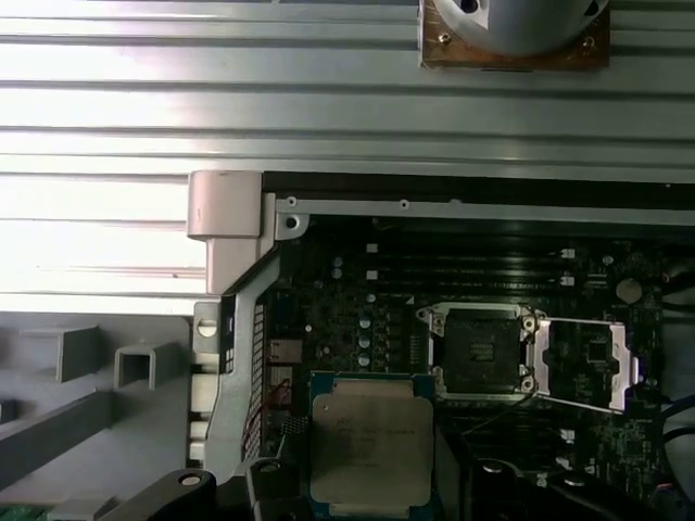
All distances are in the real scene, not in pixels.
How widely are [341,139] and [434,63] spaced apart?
101mm

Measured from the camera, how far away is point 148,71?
369 millimetres

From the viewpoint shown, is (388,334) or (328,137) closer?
(388,334)

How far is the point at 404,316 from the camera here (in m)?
0.337

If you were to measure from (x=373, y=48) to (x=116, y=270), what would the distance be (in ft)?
0.950

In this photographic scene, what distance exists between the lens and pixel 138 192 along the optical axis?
0.365 meters

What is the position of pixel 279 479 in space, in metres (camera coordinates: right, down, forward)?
(-0.016, 0.052, 0.105)

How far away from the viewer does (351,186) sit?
0.191 m

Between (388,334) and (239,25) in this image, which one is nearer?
(388,334)

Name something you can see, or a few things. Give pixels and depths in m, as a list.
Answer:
- cpu (370, 439): 0.150 m

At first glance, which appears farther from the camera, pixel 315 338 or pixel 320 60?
pixel 320 60

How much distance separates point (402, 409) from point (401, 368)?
188 mm

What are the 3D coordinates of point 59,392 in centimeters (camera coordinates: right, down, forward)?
(-23.7, 10.5, 35.3)

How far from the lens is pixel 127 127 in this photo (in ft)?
1.205

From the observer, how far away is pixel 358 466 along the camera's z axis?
0.150 metres

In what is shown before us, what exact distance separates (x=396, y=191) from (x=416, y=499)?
12.2 centimetres

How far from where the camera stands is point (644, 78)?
0.366m

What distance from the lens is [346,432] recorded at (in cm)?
15.1
